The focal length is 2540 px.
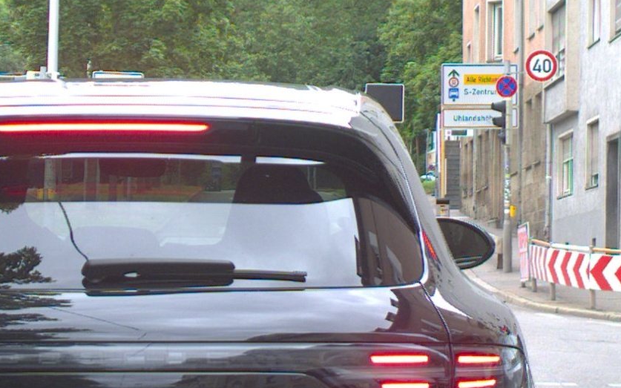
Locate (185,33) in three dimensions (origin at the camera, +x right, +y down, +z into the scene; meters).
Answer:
(-3.01, -3.83, 61.04)

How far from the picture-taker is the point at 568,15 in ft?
177

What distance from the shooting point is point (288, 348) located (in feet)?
16.4

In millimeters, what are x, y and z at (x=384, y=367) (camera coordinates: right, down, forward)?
(149, 346, 5123)

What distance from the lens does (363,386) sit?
16.6 ft

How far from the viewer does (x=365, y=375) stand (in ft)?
16.1

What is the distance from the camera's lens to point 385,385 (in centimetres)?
493

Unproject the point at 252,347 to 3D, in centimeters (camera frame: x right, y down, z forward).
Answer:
(-11, 29, 489)

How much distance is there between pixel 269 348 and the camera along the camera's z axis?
196 inches

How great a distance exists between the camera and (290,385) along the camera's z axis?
16.2 feet

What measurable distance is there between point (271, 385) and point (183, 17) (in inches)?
2206

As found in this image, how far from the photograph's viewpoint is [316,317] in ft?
16.2

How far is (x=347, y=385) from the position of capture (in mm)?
4929
